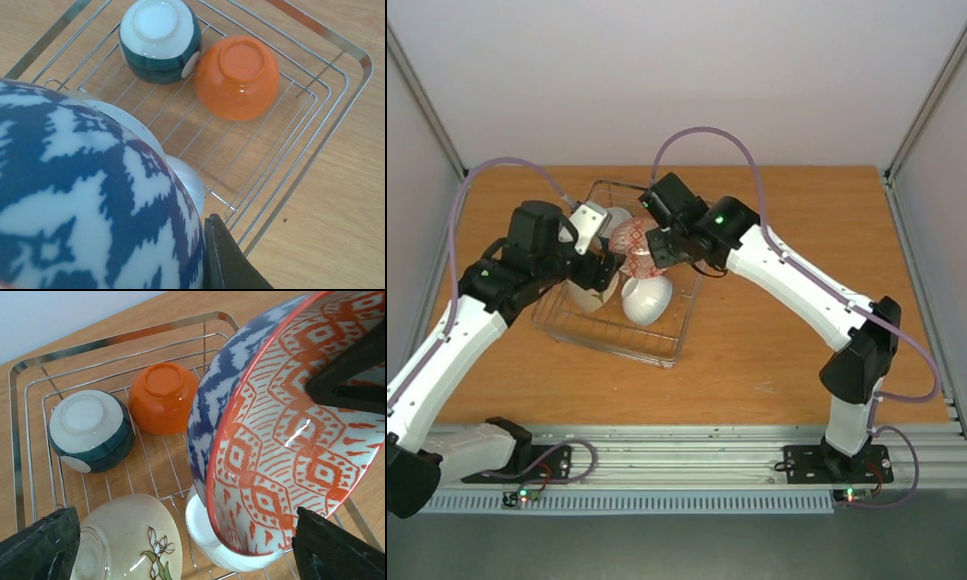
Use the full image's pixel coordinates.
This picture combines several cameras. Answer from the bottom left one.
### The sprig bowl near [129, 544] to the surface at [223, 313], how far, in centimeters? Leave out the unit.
31.8

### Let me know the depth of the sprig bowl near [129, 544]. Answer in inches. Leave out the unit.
8.5

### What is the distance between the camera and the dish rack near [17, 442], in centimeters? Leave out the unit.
28.3

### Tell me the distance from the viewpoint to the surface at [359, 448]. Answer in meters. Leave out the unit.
0.144

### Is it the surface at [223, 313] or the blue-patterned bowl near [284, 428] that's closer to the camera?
blue-patterned bowl near [284, 428]

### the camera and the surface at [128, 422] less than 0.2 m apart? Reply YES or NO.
NO

